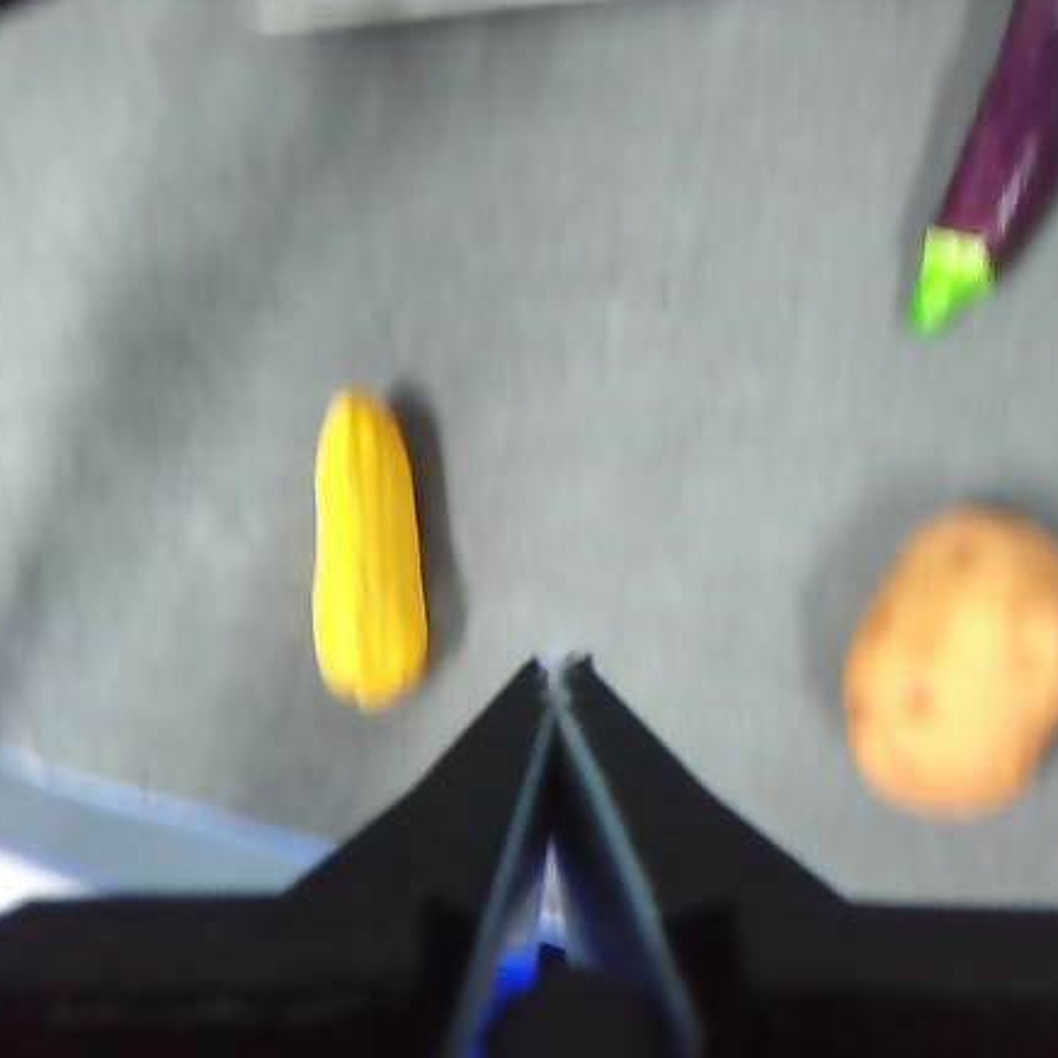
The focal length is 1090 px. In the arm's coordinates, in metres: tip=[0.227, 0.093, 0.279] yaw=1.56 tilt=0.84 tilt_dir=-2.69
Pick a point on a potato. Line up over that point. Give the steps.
Potato: at (971, 658)
Spot straight below the gripper: (919, 816)
Error right in the picture ~ 0.029 m
Error up in the picture ~ 0.040 m
Picture right, in the arm's axes = (cos(yaw), sin(yaw)) = (cos(1.56), sin(1.56)) = (0.011, 1.000)
Picture up, in the arm's axes = (-sin(yaw), cos(yaw)) = (-1.000, 0.011)
Move = error right * picture right + error up * picture up = 0.029 * (0.011, 1.000) + 0.040 * (-1.000, 0.011) = (-0.040, 0.029) m
New position = tip + move = (0.227, 0.093) + (-0.040, 0.029) = (0.187, 0.122) m
Distance to move = sqrt((-0.040)**2 + 0.029**2) = 0.049 m
Lined up to begin with (within 0.02 m)? 0.049 >= 0.02, so no
